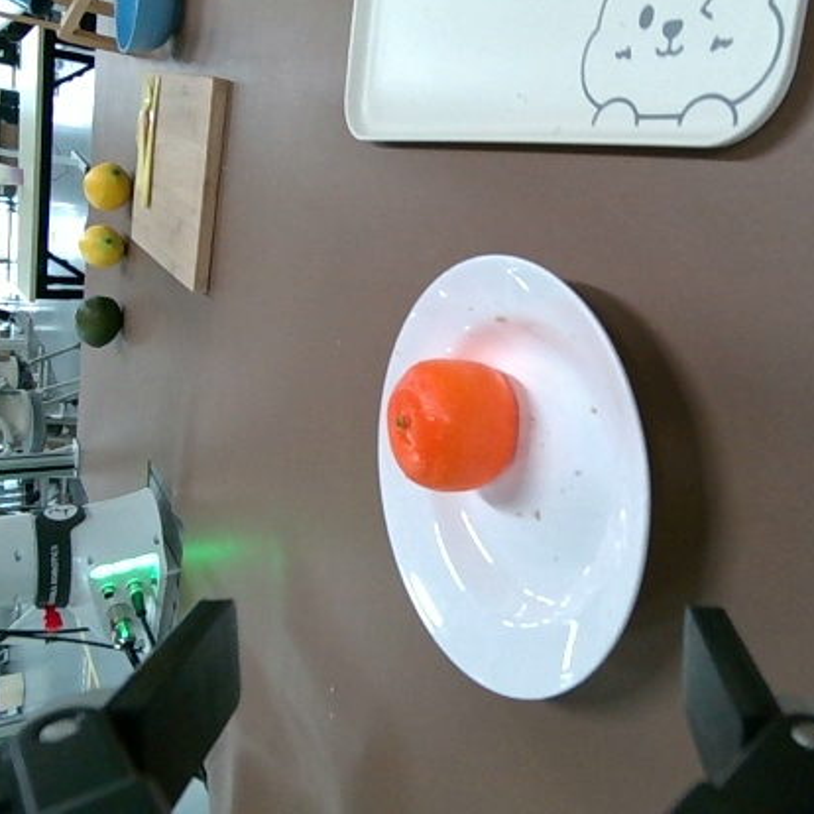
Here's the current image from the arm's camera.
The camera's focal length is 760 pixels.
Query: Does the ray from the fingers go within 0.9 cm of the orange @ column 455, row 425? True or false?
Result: False.
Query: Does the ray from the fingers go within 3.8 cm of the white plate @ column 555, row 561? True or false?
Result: False.
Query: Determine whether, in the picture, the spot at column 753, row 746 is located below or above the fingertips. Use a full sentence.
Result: In the picture, the spot at column 753, row 746 is below the fingertips.
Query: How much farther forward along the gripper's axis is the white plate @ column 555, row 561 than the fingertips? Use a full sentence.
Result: The forward distance from the fingertips along the gripper's pointing direction to the white plate @ column 555, row 561 is 22.7 cm.
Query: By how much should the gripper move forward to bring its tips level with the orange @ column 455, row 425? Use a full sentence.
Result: Only counting the approach direction, the orange @ column 455, row 425 is forward of the fingertip plane by 23.2 cm.
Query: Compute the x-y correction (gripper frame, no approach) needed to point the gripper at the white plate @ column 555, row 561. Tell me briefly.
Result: Move 3.2 cm to the right and 8.0 cm down.
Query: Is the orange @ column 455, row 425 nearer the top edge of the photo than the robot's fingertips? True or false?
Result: True.
